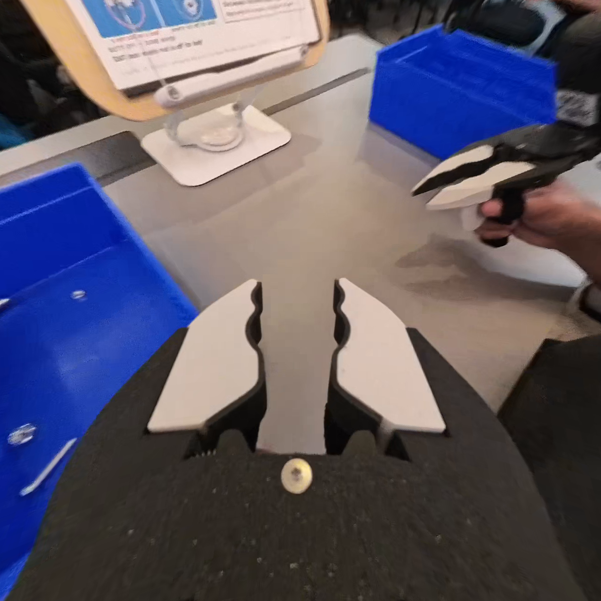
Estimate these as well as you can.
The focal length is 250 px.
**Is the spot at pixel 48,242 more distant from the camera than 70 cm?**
No

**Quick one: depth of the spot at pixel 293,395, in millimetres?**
263 mm

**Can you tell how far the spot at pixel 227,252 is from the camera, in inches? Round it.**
13 in

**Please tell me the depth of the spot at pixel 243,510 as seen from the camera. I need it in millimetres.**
44 mm

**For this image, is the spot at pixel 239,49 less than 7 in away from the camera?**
No

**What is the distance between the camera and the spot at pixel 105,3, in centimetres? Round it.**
23 cm

